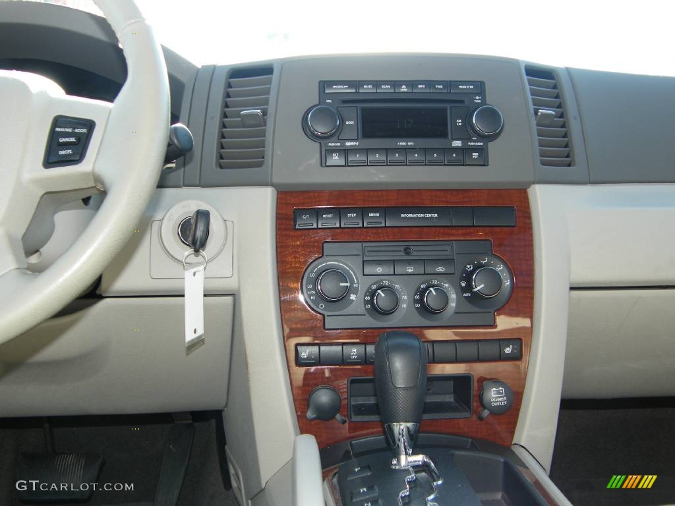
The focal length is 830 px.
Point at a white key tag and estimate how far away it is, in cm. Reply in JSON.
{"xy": [194, 298], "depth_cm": 87.1}
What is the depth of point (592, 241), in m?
0.946
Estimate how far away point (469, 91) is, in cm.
94.7
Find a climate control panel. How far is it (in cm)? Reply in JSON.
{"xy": [407, 283], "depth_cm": 92.1}
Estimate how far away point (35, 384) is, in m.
0.972
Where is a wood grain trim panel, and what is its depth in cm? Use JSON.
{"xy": [313, 321], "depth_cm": 91.3}
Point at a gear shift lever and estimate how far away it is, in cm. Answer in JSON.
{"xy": [400, 389], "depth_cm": 79.6}
